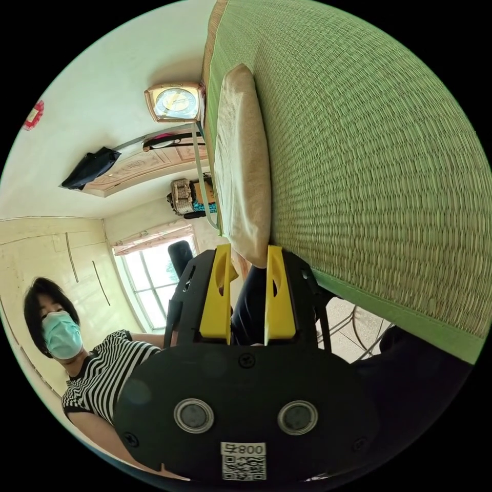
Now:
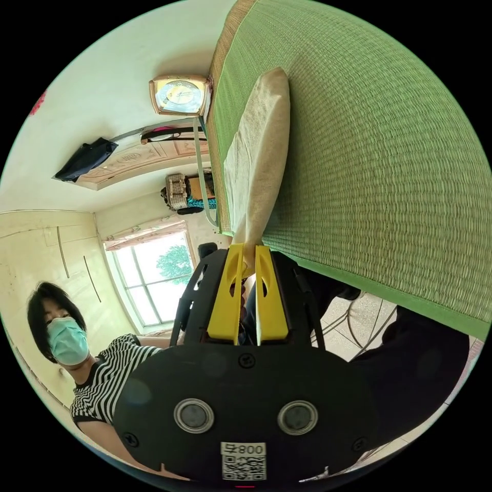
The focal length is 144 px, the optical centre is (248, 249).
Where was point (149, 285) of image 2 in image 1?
[158, 288]
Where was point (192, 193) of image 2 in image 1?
[197, 197]
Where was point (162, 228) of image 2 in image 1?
[169, 233]
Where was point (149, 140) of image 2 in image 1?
[151, 147]
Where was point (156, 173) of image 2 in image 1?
[161, 179]
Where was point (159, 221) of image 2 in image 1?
[166, 225]
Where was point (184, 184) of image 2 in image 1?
[189, 189]
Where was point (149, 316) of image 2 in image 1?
[158, 319]
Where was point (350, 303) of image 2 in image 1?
[354, 305]
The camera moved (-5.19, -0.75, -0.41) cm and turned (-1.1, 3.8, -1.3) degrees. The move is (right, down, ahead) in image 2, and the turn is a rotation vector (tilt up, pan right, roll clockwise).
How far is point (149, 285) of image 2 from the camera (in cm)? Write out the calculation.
Same point in image 1: (158, 288)
Lens distortion: too large to triangulate
Depth by eye: about 291.6 cm
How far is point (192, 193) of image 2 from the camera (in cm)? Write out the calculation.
Same point in image 1: (197, 197)
Lens distortion: too large to triangulate
Depth by eye: about 200.9 cm
